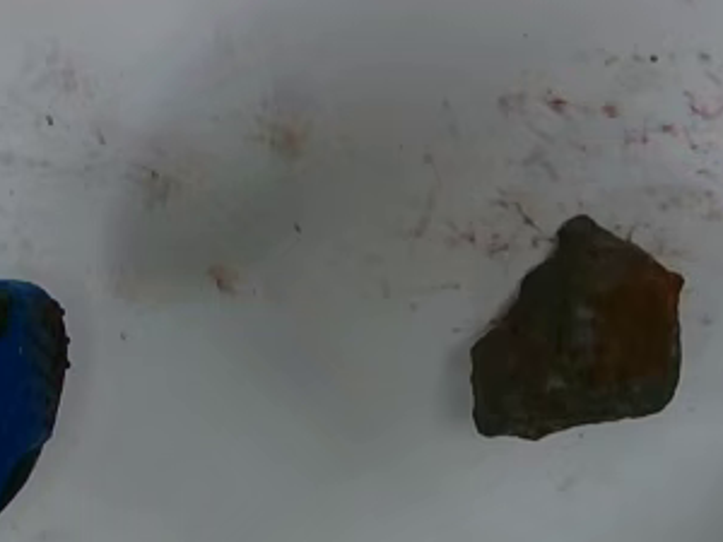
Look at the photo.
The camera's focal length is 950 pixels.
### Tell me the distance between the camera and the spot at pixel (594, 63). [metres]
0.110 m

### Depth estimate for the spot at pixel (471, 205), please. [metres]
0.118 m

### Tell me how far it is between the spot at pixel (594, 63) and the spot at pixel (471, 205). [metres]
0.022 m

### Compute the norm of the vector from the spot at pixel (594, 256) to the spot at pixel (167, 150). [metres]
0.054 m

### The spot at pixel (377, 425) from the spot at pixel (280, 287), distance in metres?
0.025 m

